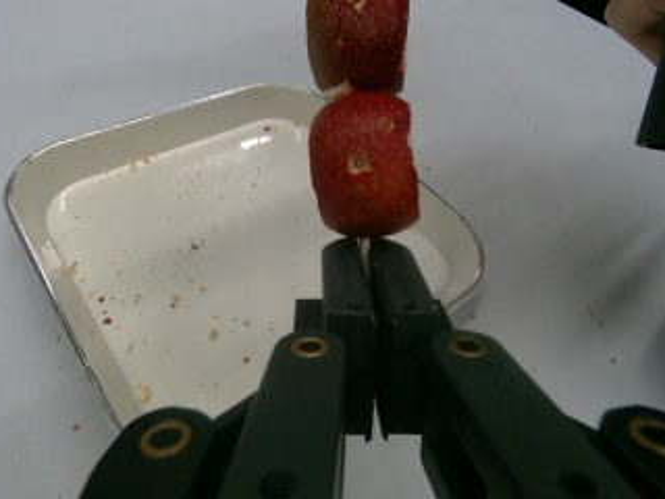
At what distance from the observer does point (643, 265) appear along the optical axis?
221 mm

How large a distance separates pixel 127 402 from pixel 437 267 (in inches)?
5.11

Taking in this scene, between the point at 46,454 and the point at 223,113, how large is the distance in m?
0.163

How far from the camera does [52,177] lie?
18.4 centimetres

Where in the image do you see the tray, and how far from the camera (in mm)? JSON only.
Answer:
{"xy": [188, 258], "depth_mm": 178}

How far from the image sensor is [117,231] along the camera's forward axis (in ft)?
0.591

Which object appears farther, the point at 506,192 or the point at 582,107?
the point at 582,107

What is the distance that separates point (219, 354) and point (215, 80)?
17.5 centimetres

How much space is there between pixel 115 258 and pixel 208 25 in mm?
200

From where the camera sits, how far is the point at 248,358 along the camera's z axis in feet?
0.513

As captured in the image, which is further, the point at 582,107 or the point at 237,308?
the point at 582,107

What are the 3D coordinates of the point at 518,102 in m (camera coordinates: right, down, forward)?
(0.122, -0.096, 0.299)

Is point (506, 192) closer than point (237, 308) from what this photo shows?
No

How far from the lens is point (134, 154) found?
205 mm

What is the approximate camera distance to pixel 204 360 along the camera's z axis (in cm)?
15.3

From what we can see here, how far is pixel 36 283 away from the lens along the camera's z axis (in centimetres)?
16.4

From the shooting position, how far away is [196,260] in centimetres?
17.7

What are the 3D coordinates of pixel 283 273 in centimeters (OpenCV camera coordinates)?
(-2.0, 1.0, 18.1)
